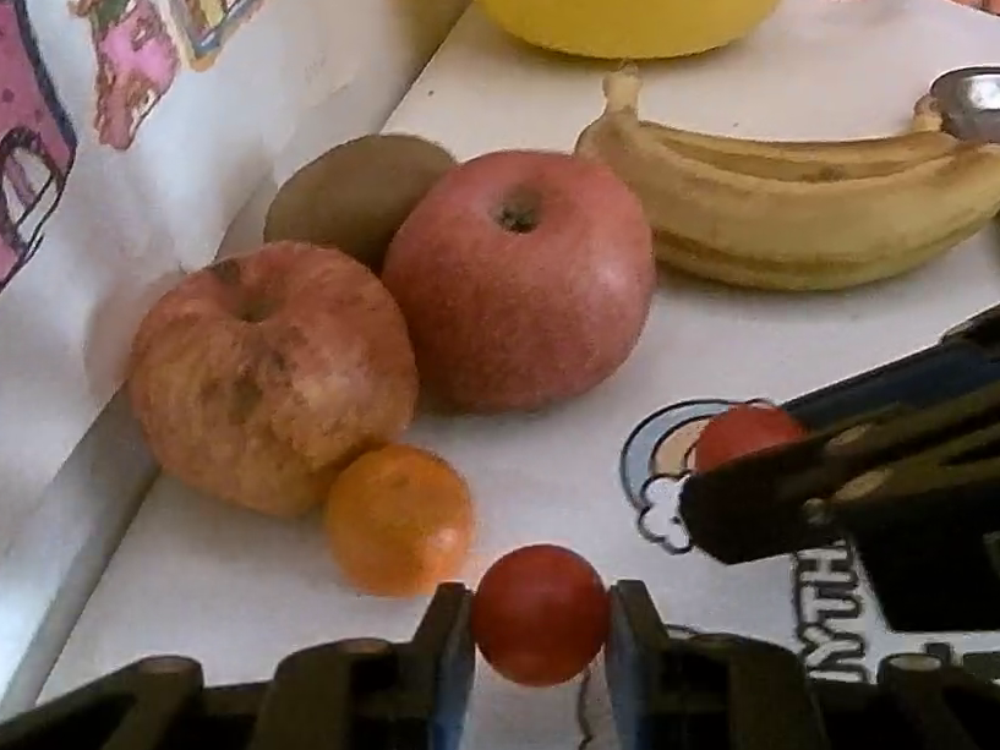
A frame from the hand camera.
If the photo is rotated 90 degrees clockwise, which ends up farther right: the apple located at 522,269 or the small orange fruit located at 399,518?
the apple
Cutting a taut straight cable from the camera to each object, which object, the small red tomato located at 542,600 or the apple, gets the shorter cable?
the small red tomato
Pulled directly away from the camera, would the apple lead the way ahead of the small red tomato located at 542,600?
yes
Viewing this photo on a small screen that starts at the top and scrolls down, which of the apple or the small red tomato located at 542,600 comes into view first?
the apple
